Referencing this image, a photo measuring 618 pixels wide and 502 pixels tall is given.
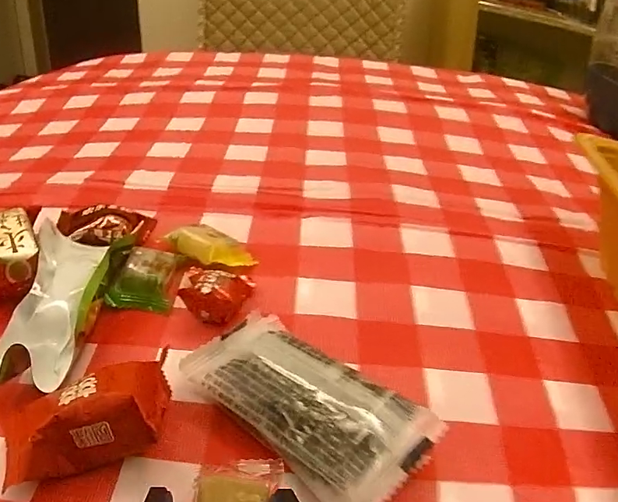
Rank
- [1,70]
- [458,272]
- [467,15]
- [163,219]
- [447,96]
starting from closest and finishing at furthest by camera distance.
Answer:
[458,272] → [163,219] → [447,96] → [467,15] → [1,70]

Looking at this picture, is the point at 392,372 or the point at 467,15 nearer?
the point at 392,372

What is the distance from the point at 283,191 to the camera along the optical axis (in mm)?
354

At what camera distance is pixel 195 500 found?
0.423 feet

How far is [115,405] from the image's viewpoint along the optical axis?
16.9 cm

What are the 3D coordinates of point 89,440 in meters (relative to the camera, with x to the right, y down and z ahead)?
(-0.070, 0.059, 0.169)

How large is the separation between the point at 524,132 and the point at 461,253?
236 millimetres

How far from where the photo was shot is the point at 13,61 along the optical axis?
276.4 centimetres

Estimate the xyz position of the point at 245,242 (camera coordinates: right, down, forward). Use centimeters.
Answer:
(-3.3, -0.5, 30.4)

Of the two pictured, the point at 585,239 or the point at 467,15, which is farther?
the point at 467,15

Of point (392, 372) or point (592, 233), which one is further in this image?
point (592, 233)

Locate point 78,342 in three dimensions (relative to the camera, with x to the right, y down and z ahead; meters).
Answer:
(-0.091, 0.035, 0.215)

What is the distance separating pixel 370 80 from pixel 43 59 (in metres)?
2.960

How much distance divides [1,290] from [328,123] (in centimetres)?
29.0

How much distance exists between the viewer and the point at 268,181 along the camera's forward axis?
1.195 feet

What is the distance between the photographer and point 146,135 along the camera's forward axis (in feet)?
1.410

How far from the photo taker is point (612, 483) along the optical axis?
188mm

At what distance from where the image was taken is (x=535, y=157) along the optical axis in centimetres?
44.5

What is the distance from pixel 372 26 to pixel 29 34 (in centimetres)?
241.3

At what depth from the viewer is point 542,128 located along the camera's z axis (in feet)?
1.651

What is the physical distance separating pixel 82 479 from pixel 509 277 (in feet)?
0.749

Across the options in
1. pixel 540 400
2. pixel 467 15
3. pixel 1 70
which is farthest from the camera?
pixel 1 70

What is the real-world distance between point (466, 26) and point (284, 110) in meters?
0.717
